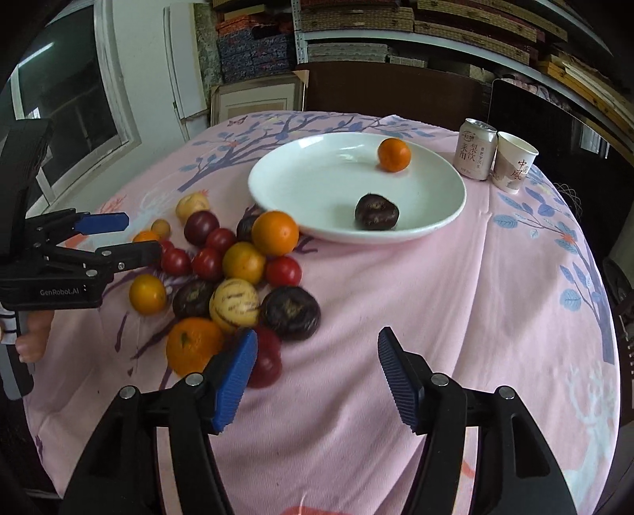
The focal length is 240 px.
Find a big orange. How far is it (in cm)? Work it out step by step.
Pixel: (276, 231)
Opposite edges: (275, 210), (275, 255)
Apparent size = 255 - 210 = 45 px
Physical size: about 3.4 cm
Distance = focal length * physical size / apparent size = 240 * 3.4 / 45 = 18.1 cm
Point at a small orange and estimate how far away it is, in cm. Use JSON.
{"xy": [395, 154], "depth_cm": 28.8}
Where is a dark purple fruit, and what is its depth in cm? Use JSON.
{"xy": [375, 213], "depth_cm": 21.2}
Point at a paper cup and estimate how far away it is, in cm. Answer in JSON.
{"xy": [516, 165], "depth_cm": 24.2}
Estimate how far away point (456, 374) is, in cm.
13.8
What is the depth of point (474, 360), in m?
0.142
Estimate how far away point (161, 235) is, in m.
0.245
